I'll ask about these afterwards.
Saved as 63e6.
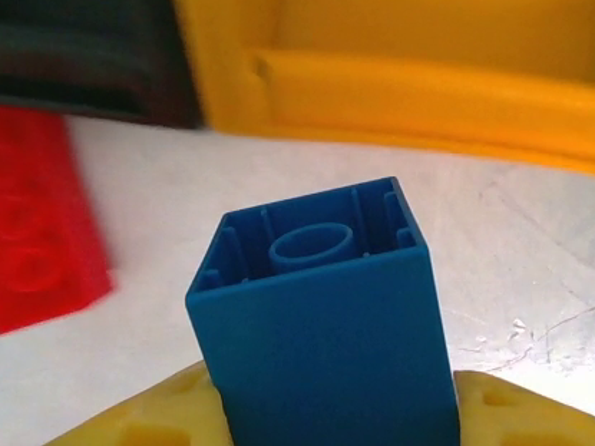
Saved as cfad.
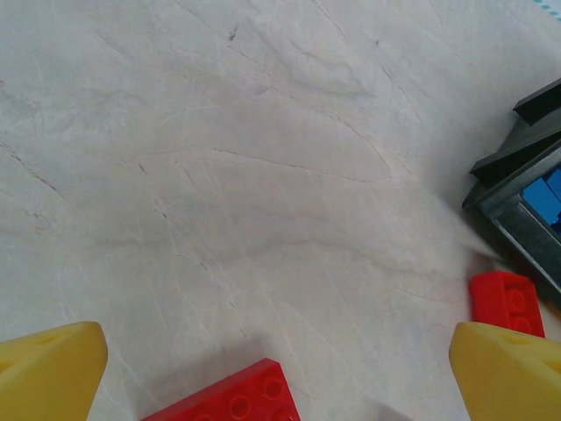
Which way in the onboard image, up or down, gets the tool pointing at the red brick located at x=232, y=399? down
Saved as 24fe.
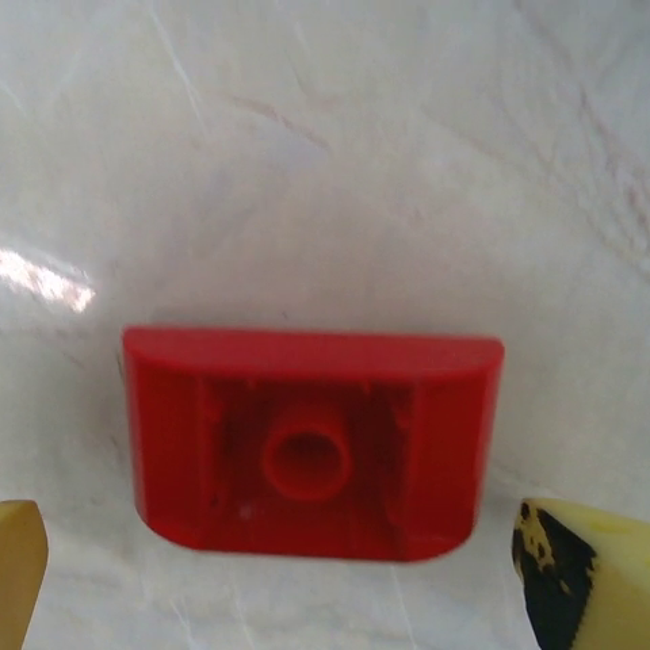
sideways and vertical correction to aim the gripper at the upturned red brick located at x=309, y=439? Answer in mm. right by 5 millimetres; up by 20 millimetres
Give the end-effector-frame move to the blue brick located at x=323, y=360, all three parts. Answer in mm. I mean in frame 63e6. left by 4 millimetres; up by 20 millimetres; back by 12 millimetres
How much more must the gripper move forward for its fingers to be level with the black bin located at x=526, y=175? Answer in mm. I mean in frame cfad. about 115 millimetres
